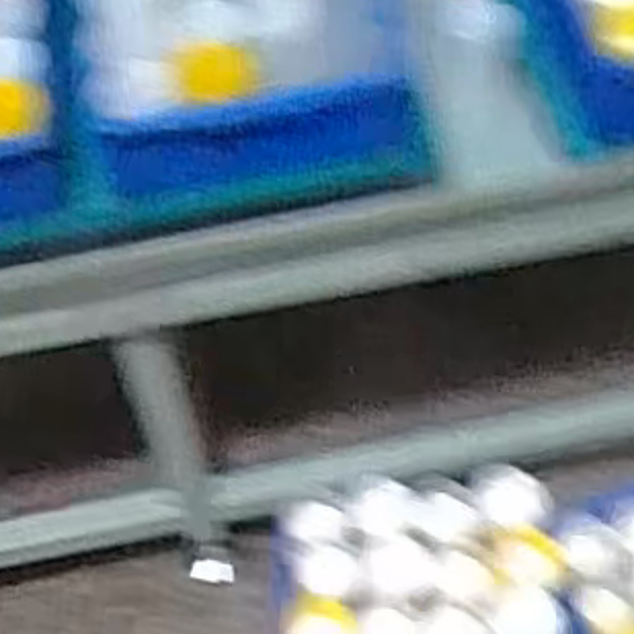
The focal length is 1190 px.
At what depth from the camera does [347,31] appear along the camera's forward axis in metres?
1.037

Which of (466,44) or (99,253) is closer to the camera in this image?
(99,253)

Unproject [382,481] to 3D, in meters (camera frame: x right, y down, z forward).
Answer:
(0.064, 0.161, 1.163)

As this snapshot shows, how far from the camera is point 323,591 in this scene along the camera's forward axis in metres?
1.111

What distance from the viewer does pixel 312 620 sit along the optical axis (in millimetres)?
1078

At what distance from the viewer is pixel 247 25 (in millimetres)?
1041

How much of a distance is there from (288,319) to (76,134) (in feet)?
2.521

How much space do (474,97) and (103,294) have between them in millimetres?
393

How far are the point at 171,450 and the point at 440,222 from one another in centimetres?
41.1

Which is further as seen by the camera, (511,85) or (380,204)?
(511,85)

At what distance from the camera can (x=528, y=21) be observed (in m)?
1.082

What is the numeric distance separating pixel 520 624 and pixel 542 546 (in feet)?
0.271

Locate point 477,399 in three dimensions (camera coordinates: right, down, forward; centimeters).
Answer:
(20.3, 10.4, 150.8)

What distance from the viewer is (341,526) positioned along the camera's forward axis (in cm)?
113.3

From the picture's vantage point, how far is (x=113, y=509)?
1.376 metres

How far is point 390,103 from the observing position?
943 millimetres

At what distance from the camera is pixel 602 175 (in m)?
1.051

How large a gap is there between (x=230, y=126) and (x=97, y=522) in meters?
0.584

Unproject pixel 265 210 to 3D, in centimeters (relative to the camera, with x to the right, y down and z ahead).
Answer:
(-4.2, -8.8, 100.1)

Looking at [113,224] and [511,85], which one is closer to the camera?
[113,224]

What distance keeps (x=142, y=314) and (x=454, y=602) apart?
38.4 centimetres
